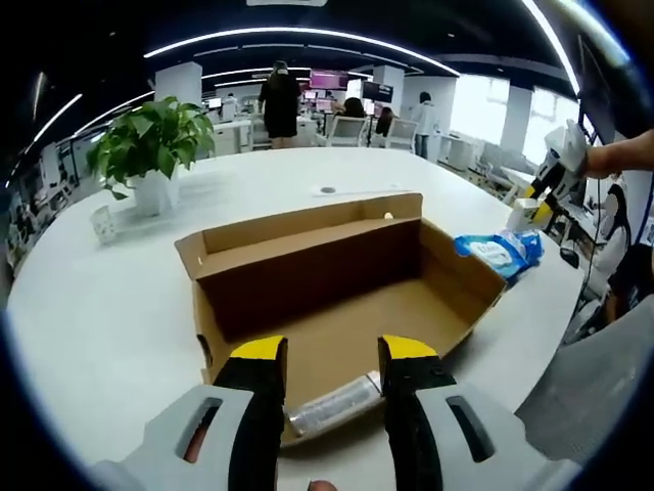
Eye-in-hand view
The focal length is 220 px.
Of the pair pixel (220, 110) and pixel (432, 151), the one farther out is pixel (220, 110).
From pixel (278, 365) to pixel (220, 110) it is 596cm.
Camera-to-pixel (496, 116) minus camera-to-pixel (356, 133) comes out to 69cm.
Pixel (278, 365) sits 8cm from the camera.
